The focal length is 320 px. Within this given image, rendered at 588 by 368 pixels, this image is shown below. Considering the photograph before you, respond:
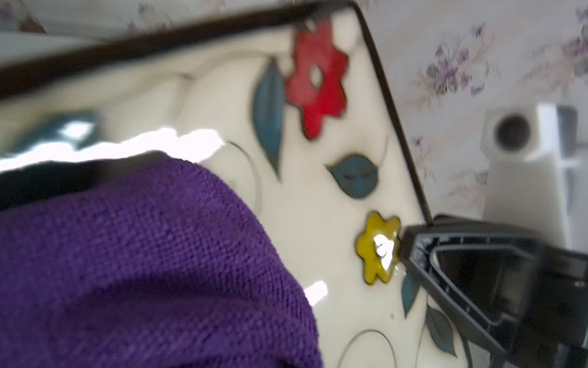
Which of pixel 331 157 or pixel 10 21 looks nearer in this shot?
pixel 331 157

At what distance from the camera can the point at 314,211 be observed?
129mm

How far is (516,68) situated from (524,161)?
488mm

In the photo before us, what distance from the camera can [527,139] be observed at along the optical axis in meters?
0.196

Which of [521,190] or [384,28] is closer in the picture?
[521,190]

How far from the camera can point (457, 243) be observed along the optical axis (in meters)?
0.169

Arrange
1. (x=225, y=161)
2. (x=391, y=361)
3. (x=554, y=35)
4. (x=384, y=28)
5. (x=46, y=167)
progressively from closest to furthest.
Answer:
1. (x=46, y=167)
2. (x=225, y=161)
3. (x=391, y=361)
4. (x=554, y=35)
5. (x=384, y=28)

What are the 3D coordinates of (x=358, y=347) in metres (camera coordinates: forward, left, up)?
(0.144, -0.029, -0.069)

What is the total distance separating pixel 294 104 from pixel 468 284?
14.7 cm

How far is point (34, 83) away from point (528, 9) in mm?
707

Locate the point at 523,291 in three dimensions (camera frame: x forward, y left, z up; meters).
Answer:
(0.175, -0.123, -0.054)

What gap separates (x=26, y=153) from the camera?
65 mm

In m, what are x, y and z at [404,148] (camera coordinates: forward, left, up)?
(0.169, -0.057, 0.017)

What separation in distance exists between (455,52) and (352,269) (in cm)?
62.1

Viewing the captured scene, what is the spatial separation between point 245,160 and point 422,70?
65.5cm

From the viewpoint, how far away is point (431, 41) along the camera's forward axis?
0.644m

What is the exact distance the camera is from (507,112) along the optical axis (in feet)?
0.669

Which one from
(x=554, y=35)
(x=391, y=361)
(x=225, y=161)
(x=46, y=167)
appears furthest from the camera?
(x=554, y=35)

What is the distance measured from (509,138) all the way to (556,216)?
5.0 cm

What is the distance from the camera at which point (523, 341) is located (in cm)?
17.1

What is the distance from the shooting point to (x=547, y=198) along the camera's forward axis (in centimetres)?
19.5

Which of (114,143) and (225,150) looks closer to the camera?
(114,143)

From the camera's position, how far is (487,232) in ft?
0.570
